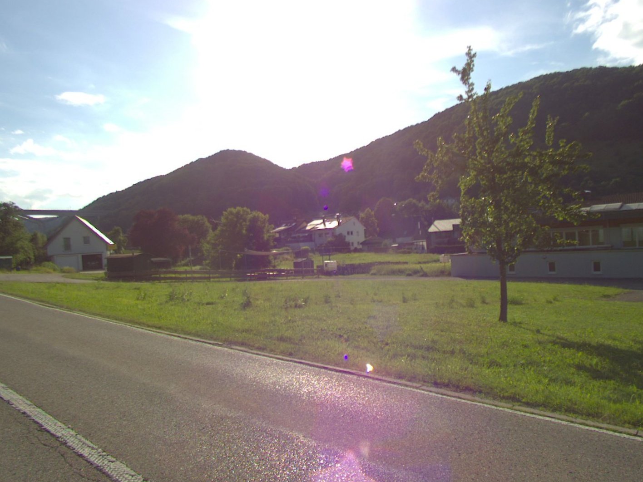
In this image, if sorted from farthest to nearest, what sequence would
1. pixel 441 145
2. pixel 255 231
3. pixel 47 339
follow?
1. pixel 255 231
2. pixel 441 145
3. pixel 47 339

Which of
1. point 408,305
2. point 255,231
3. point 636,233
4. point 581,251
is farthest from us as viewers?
point 255,231

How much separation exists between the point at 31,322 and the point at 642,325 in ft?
48.0

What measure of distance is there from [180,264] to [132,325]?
7015 centimetres

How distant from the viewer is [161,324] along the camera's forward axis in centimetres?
953

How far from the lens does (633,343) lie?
869 centimetres

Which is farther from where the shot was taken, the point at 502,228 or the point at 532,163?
the point at 532,163

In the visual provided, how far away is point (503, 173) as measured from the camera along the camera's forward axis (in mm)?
10792

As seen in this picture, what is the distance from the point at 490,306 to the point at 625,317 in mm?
4849

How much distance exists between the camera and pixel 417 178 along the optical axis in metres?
11.6

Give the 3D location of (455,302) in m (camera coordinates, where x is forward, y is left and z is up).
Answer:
(18.67, -5.54, -2.46)

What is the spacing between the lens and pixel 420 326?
10548 mm

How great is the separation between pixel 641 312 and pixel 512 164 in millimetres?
6594

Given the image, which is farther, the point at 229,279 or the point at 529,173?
the point at 229,279

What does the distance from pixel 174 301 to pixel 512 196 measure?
1143 centimetres

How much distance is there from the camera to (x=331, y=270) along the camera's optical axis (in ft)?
162

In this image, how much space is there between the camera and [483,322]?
37.7 ft

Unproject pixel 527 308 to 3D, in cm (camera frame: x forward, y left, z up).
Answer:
(1580, -725, -232)

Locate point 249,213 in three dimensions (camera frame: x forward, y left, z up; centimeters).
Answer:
(6582, 1034, 388)

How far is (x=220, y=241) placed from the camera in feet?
206

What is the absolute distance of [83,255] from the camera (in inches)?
2864

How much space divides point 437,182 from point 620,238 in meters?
28.5

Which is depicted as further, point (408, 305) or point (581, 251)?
point (581, 251)
